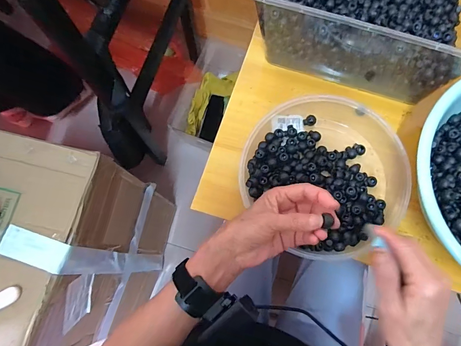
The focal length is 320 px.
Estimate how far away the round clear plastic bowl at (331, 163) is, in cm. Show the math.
Opposite edges: (239, 177), (411, 177)
Physical size ≈ 24.3 cm
Size in pixels = 411 − 239 = 172 px
Depth = focal length × physical size ÷ size in pixels = 320 × 24.3 ÷ 172 = 45.2 cm
